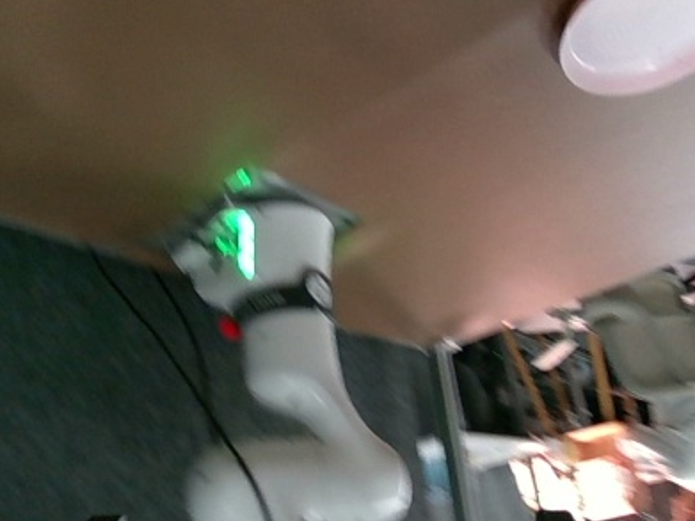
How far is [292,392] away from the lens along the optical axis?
76.3cm

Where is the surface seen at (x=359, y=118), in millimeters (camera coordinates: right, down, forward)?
(14, -156, 757)

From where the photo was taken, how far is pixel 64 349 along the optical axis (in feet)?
2.93

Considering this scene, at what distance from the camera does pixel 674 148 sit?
0.90m

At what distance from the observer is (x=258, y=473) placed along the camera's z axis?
0.66m

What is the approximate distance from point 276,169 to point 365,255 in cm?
28.9

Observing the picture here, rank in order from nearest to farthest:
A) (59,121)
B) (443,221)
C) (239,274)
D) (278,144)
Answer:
1. (59,121)
2. (278,144)
3. (239,274)
4. (443,221)

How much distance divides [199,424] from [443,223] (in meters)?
0.46

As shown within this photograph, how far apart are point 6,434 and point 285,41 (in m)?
0.54

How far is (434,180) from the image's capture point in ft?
2.93

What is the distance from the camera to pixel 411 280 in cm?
118.7

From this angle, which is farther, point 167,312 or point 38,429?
point 167,312

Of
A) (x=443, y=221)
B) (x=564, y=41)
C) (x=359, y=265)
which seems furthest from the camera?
(x=359, y=265)

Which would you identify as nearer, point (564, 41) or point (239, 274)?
point (564, 41)

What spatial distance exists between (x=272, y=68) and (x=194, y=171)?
19.5 cm

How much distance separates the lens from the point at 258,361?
78.3 centimetres

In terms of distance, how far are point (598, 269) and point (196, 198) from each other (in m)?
0.75

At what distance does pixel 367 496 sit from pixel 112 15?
1.741 ft

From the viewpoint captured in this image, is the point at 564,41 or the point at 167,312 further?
the point at 167,312

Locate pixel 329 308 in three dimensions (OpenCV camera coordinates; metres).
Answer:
(-0.021, 0.059, 0.852)

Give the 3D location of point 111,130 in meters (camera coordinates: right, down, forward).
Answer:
(-0.246, -0.135, 0.728)

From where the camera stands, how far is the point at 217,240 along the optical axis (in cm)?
88.4

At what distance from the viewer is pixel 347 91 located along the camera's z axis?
71.4cm
